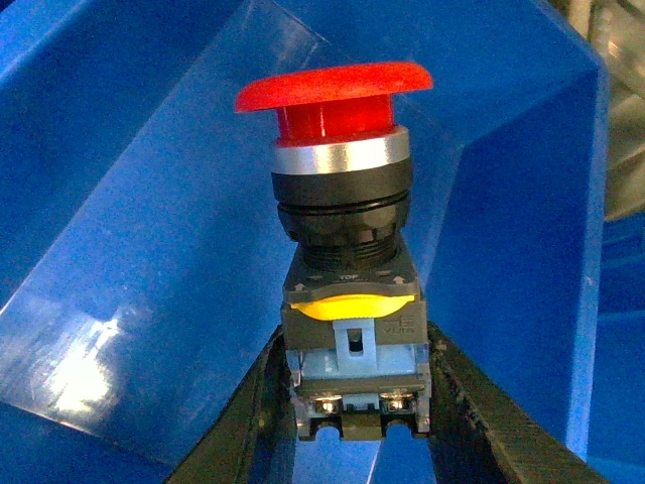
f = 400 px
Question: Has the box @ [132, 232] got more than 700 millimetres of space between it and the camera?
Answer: No.

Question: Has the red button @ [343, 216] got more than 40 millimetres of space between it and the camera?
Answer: Yes.

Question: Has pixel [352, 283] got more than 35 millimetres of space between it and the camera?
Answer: Yes.

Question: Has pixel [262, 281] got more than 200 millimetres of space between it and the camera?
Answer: Yes.

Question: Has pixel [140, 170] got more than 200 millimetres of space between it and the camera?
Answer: Yes.

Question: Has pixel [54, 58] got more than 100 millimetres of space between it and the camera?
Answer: Yes.

